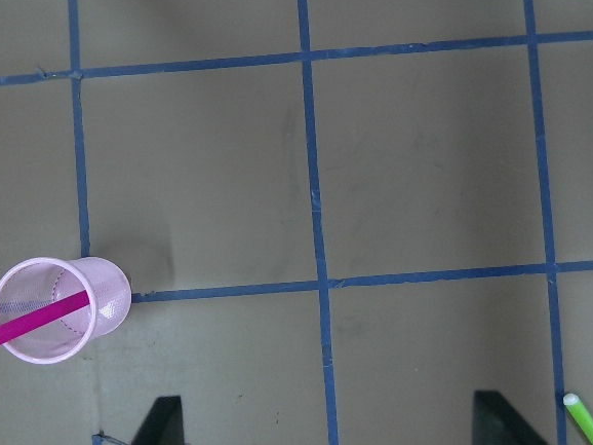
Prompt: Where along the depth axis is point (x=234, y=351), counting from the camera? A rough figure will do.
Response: ~494mm.

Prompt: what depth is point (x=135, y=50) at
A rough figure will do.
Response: ~503mm.

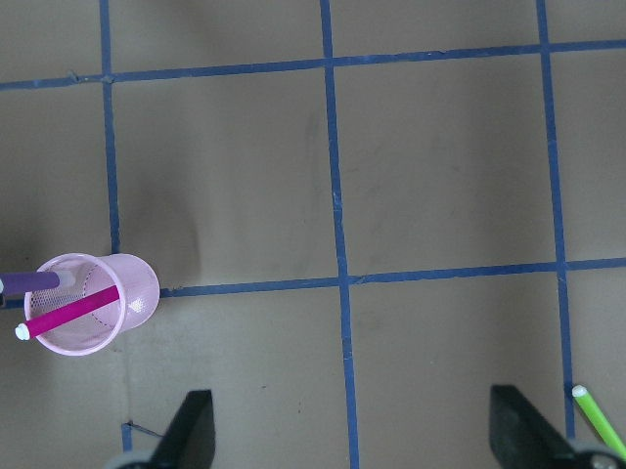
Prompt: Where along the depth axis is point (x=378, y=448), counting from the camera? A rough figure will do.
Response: ~495mm.

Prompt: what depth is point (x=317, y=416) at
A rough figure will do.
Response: ~496mm.

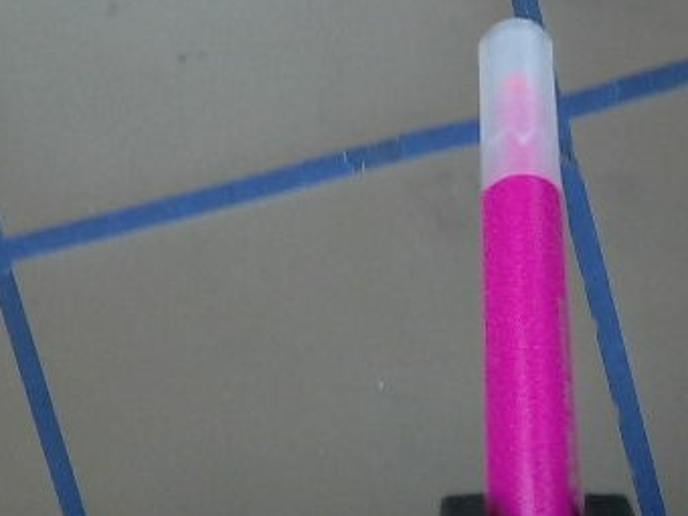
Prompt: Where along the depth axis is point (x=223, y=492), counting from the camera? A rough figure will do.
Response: ~411mm.

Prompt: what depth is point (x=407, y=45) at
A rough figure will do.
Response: ~368mm.

